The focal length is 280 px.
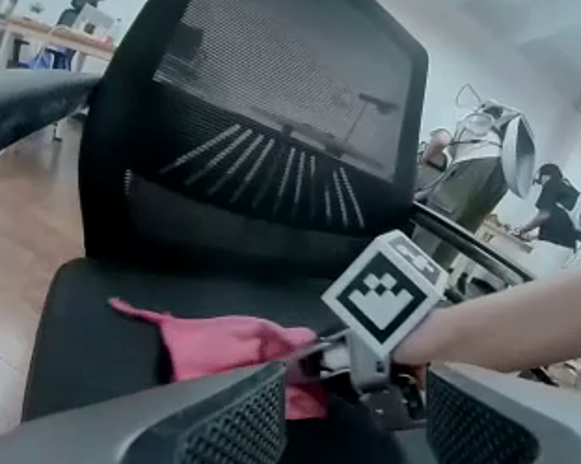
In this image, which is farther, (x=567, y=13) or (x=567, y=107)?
(x=567, y=107)

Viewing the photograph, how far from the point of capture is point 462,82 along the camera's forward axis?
84.63 inches

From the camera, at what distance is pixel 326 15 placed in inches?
14.41

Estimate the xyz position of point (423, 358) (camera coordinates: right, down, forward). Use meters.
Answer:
(0.096, 0.097, 0.184)

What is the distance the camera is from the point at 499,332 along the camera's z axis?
15.2 cm

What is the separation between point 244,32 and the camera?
311 mm

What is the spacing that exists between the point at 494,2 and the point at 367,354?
11.015ft

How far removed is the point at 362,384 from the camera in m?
0.201

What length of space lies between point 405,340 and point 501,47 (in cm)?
325.1

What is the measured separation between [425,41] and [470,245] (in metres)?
2.625

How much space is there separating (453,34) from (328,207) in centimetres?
279.8

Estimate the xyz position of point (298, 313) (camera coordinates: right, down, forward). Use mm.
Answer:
(10, 115, 388)

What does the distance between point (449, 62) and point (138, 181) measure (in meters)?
2.860

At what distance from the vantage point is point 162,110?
0.273 m

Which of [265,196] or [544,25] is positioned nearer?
[265,196]

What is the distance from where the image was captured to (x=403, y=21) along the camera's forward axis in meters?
2.028

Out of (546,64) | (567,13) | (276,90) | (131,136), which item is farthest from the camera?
(546,64)

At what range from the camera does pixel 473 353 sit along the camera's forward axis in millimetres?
162

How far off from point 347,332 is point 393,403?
78 mm

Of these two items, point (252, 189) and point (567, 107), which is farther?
point (567, 107)

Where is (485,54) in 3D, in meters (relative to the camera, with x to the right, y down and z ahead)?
(1.789, -1.754, 2.023)

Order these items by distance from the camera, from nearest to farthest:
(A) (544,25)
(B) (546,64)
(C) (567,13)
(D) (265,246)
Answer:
(D) (265,246) → (C) (567,13) → (A) (544,25) → (B) (546,64)

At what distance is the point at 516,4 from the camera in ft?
5.537
